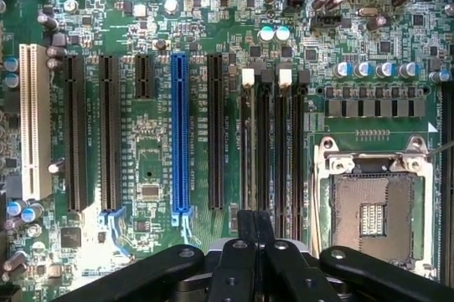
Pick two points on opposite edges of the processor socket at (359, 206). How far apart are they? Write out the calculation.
Actual span ≈ 7.8 cm
Opposite edges: (311, 207), (433, 206)
Span in pixels = √((433 − 311)² + (207 − 206)²) = 122 px
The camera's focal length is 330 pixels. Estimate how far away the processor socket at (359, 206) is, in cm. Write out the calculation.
Distance = focal length × actual span / span in pixels = 330 × 7.8 / 122 = 21.1 cm
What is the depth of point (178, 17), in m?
0.20
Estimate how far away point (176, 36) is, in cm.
19.5
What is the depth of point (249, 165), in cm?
19.7
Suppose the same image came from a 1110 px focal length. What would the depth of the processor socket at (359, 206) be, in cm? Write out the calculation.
Distance = focal length × actual span / span in pixels = 1110 × 7.8 / 122 = 71.0 cm
